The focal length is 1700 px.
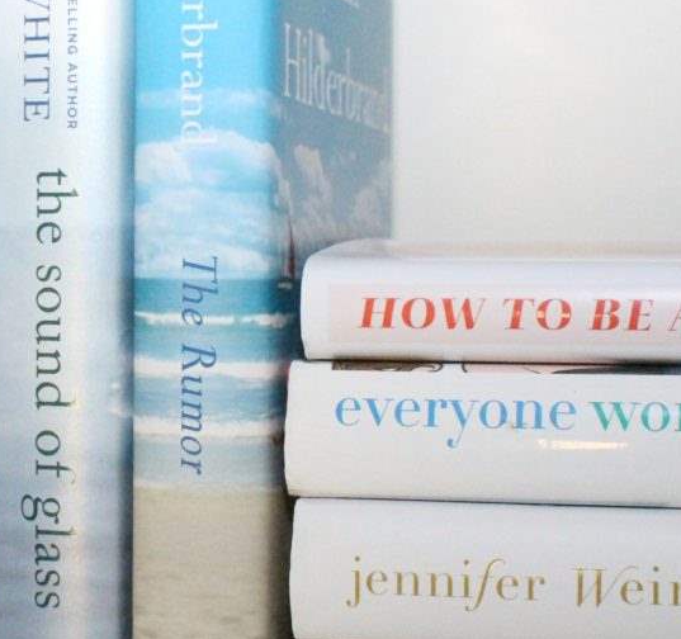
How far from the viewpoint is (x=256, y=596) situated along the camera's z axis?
58 cm

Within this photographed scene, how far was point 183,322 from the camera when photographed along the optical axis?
0.59m

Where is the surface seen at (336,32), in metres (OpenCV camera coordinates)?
(0.00, -0.11, 0.67)

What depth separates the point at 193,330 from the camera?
59cm

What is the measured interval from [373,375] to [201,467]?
2.6 inches

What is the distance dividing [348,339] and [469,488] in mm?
66

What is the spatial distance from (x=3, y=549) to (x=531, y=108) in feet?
1.11

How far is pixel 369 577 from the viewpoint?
575 mm

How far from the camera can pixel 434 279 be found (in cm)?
58

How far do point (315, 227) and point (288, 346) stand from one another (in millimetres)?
55

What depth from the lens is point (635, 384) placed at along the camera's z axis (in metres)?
0.57

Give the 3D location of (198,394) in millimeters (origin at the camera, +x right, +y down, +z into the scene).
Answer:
(-49, 26, 586)

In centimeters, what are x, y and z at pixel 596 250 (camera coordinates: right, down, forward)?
(10, -3, 64)

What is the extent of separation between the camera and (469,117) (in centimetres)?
80

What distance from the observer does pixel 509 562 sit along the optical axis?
0.57 metres

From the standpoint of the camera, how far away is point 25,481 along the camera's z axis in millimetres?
595

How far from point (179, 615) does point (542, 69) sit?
0.34 meters

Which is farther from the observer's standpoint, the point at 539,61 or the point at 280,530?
the point at 539,61

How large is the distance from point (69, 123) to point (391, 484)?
0.55 feet

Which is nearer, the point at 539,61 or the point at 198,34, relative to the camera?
the point at 198,34

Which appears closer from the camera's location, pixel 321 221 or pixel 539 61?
pixel 321 221
